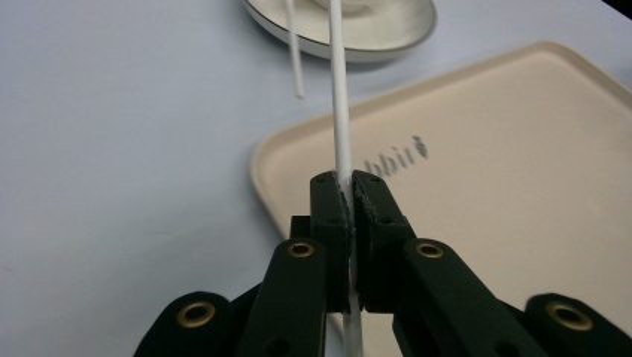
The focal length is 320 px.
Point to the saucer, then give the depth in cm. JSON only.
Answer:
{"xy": [388, 33], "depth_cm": 30.1}

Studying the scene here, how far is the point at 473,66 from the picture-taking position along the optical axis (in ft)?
0.979

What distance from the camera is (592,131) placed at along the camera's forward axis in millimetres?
294

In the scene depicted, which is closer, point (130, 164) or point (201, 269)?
point (201, 269)

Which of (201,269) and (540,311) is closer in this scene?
(540,311)

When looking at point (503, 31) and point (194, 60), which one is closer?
point (194, 60)

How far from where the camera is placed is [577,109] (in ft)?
1.010

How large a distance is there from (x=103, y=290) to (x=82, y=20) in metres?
0.217

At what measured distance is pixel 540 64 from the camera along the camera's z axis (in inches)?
13.34

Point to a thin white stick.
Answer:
(340,97)

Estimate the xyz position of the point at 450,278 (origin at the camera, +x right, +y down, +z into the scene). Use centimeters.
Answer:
(2.6, 1.9, 6.1)

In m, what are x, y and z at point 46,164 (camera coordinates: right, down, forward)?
(-0.155, -0.008, 0.185)

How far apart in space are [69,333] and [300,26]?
10.52 inches

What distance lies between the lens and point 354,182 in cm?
9.6

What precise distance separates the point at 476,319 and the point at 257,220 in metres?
0.151

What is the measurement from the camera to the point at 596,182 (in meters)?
0.259

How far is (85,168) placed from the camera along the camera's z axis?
0.188 meters

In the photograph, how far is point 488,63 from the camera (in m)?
0.309

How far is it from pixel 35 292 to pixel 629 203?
0.395 metres
